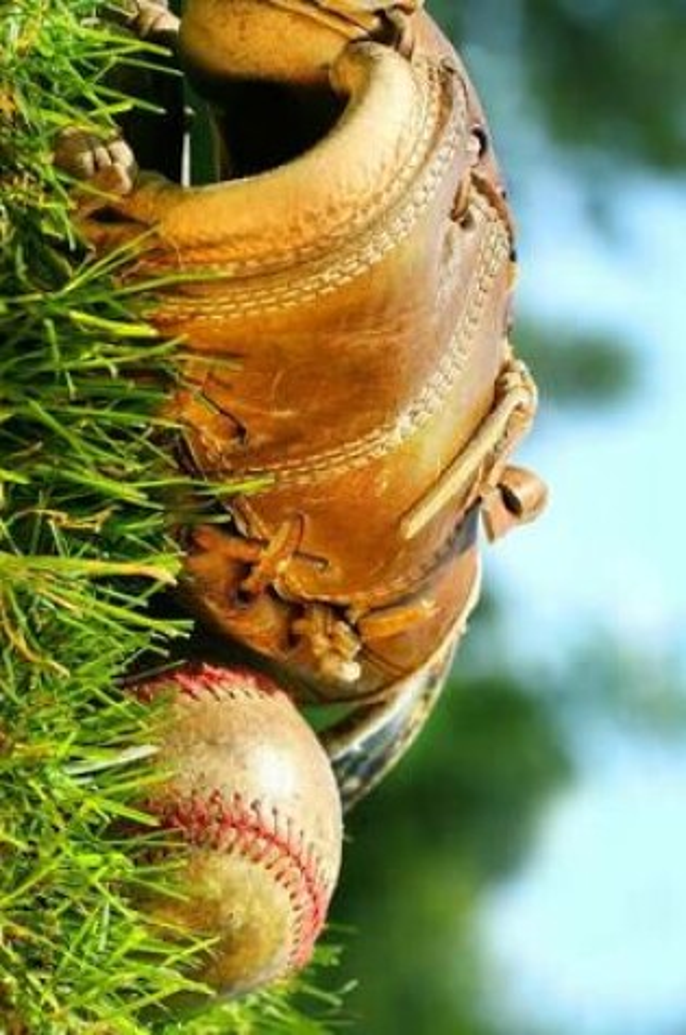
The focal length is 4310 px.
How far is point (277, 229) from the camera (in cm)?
92.9
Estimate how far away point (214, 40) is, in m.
0.963
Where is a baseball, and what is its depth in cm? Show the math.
Position in the image: (245, 822)
Edge pixels: (227, 670), (266, 979)
Apparent size = √((266 - 227)² + (979 - 670)²) = 311 px
Physical size ≈ 7.1 cm
Distance = focal length × physical size / apparent size = 4310 × 7.1 / 311 = 98.4 cm
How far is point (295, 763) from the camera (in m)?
0.991
